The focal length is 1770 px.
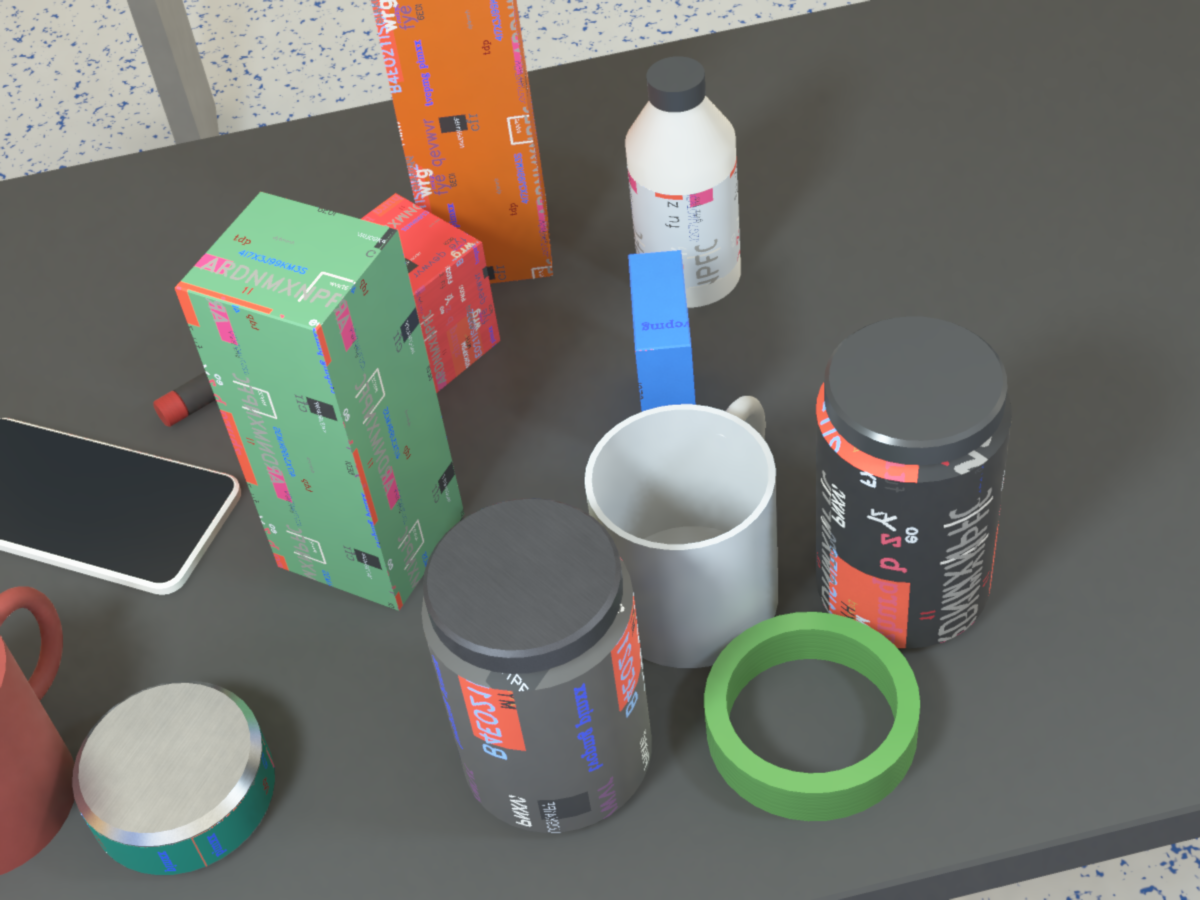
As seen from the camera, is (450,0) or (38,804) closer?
(38,804)

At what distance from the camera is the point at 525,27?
2534 millimetres

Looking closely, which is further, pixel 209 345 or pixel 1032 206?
pixel 1032 206

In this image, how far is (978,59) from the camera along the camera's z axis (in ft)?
3.660

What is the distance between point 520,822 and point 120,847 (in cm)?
17.4

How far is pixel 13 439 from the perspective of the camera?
959mm

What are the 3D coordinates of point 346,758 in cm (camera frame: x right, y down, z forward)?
(-11.7, 14.3, 81.6)

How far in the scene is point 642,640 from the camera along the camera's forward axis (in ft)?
2.710

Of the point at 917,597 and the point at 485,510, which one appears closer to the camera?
the point at 485,510

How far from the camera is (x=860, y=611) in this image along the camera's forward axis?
2.663 ft

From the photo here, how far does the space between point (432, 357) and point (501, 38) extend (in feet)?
0.564

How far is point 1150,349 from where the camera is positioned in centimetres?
93.9

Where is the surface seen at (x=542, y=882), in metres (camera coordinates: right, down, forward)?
(-0.025, 0.187, 0.765)

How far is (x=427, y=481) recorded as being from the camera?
0.856 m

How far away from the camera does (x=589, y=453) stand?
926mm

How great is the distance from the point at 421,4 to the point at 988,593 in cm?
39.9

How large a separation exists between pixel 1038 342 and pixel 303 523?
0.403 m
